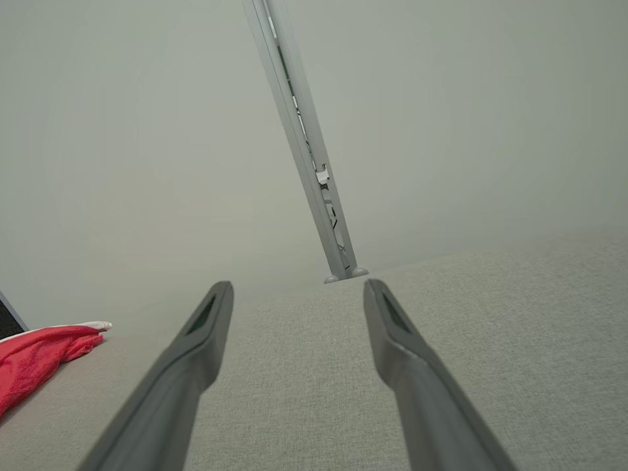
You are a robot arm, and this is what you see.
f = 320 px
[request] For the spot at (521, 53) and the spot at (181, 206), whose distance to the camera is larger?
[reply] spot at (181, 206)
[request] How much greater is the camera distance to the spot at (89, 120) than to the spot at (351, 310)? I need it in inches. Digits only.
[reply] 10.7
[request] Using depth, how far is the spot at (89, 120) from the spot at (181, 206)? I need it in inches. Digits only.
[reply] 10.5
